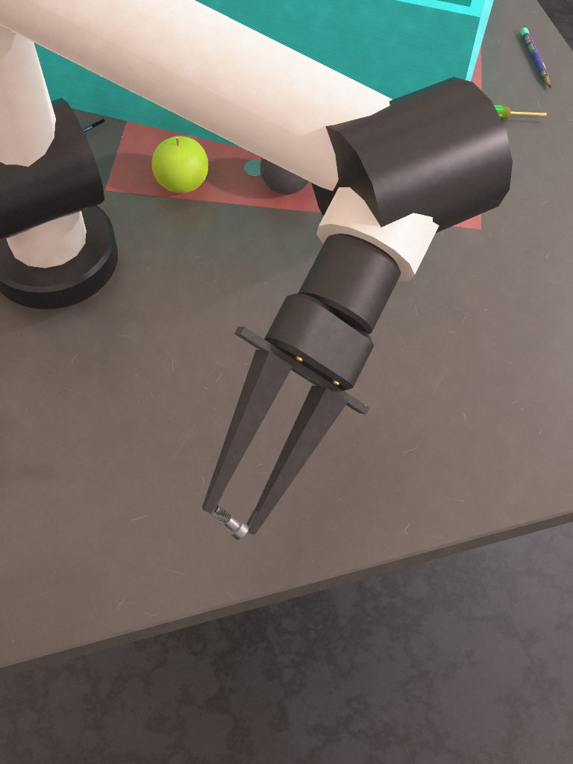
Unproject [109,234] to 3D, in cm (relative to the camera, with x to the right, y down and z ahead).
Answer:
(-17.8, -14.8, 88.0)

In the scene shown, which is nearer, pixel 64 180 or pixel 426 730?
pixel 64 180

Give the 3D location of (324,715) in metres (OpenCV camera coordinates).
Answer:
(0.057, 0.503, 1.321)

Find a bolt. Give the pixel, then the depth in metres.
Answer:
(232, 524), 0.581 metres

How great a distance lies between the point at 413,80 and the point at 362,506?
1.375 ft

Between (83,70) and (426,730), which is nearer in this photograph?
(83,70)

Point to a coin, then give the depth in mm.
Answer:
(253,168), 979 mm

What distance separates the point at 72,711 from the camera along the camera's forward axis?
1.32 m

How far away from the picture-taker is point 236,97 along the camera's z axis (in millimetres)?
597

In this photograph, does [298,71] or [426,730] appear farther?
[426,730]

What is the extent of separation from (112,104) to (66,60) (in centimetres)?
6.7

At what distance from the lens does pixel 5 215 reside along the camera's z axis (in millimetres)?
762

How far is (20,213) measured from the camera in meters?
0.77

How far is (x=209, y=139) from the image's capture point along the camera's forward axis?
39.55 inches

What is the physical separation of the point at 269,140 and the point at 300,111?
0.03 meters

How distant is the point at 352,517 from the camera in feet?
2.50

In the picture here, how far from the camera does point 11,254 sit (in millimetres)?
864

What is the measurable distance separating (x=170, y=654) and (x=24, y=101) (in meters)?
0.92

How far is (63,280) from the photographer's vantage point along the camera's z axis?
33.40 inches
